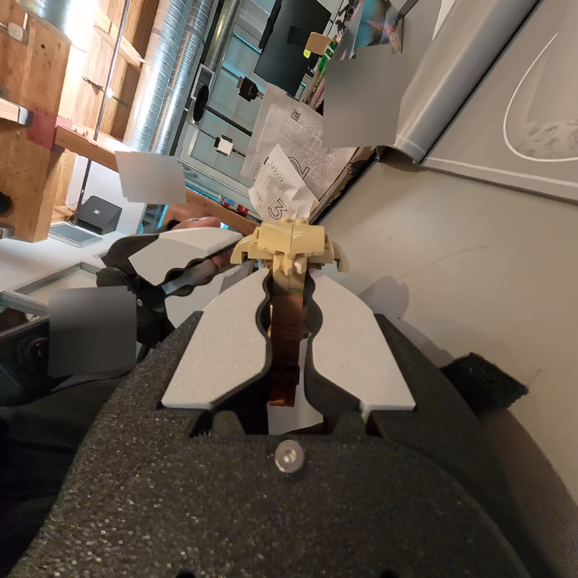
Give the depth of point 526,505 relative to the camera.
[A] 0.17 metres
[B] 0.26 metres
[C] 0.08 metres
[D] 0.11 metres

C

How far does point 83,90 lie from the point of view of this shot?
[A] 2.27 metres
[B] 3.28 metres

B

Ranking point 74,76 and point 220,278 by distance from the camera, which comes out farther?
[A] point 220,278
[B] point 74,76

B

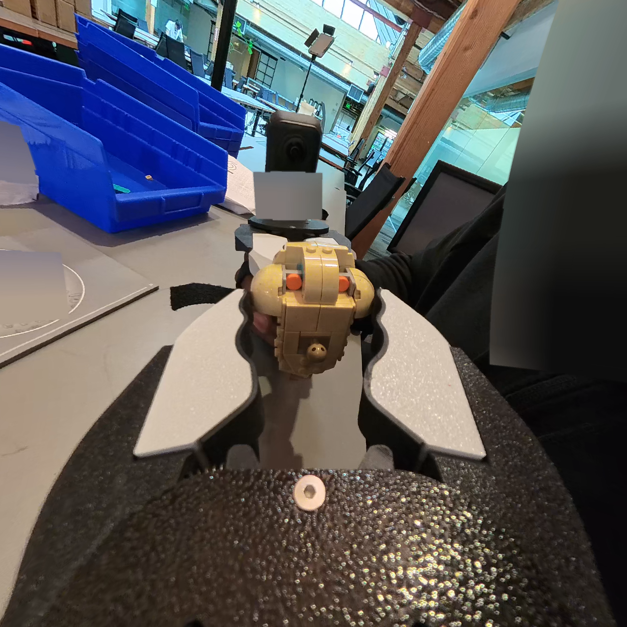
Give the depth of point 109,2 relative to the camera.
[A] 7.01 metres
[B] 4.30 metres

B

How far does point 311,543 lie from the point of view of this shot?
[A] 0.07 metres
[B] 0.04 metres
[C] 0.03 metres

B

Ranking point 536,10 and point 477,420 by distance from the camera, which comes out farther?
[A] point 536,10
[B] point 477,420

A

